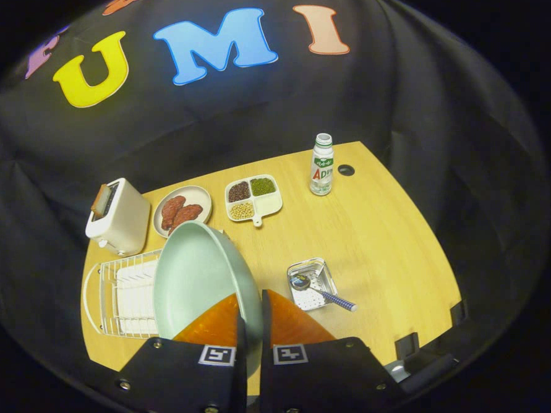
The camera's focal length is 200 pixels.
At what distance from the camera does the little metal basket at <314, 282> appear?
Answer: About 36.5 centimeters
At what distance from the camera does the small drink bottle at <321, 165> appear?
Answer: About 44.7 centimeters
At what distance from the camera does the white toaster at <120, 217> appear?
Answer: About 41.4 centimeters
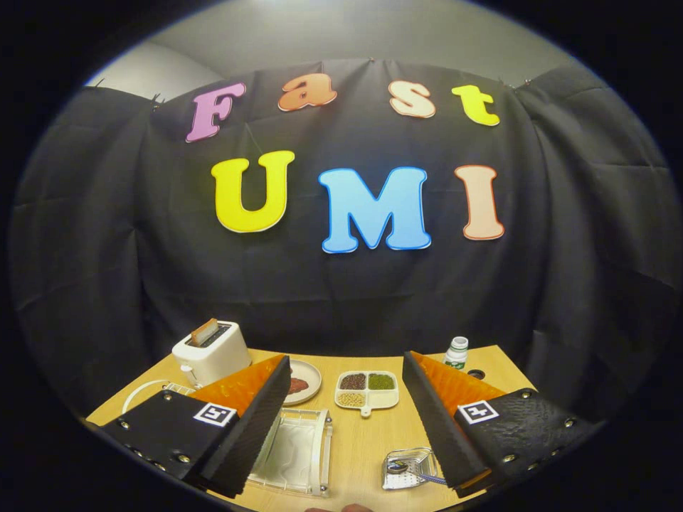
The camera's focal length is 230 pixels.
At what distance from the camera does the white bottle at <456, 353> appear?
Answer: About 38.5 centimeters
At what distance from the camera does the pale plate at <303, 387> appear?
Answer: About 48.1 centimeters
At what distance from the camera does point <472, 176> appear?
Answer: About 63.6 centimeters
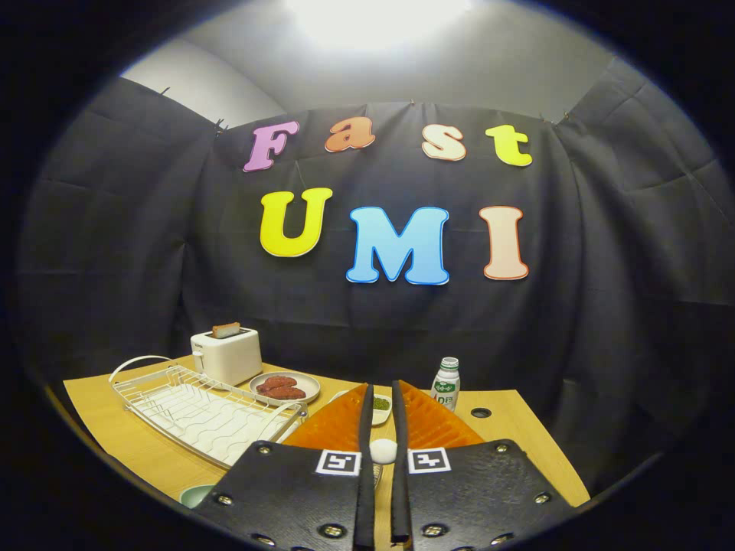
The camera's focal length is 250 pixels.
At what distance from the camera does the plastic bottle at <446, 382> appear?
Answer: About 42.5 centimeters
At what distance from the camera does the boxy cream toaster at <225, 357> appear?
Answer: About 54.4 centimeters
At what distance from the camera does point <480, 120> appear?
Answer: About 77.5 centimeters
